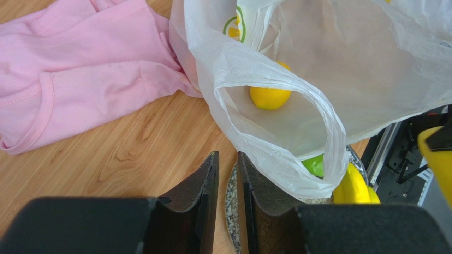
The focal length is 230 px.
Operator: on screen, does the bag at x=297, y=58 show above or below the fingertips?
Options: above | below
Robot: above
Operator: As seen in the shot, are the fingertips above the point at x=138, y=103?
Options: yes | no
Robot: no
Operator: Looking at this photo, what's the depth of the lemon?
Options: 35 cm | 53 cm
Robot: 35 cm
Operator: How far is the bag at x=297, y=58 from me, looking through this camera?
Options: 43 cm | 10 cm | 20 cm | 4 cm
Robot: 43 cm
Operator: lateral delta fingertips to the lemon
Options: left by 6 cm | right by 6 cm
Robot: right by 6 cm
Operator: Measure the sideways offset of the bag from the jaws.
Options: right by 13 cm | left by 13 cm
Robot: right by 13 cm
